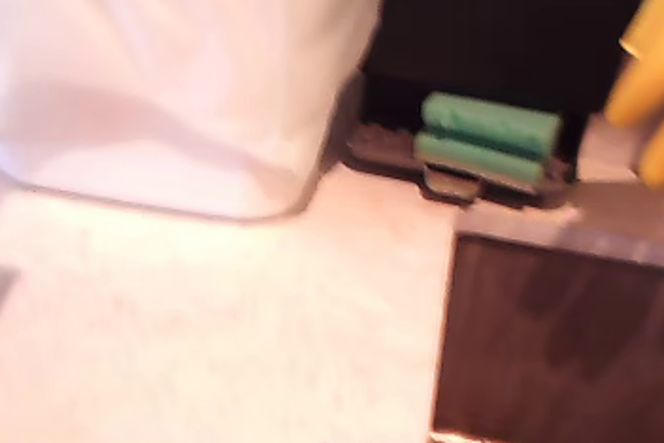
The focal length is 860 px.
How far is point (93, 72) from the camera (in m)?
0.473
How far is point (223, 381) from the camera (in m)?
0.426
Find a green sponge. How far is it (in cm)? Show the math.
Position in the image: (517, 131)
Edge pixels: (423, 112), (555, 139)
Apparent size = √((555 - 423)² + (139 - 112)²) = 135 px
True size ≈ 9.7 cm
Distance = focal length · true size / apparent size = 860 · 9.7 / 135 = 61.8 cm
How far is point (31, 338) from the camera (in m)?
0.434
